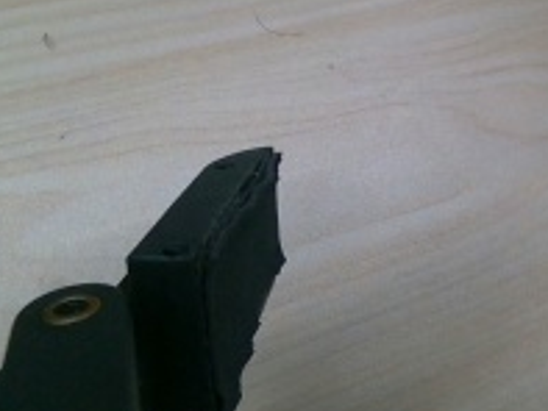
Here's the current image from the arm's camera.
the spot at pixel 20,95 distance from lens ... 6.1 in.
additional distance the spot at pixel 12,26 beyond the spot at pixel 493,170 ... 1.0 in.
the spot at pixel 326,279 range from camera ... 5.1 in.
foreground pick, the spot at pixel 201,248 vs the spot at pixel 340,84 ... The spot at pixel 201,248.
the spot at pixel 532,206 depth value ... 5.2 in.
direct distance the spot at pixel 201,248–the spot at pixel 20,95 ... 3.9 in.
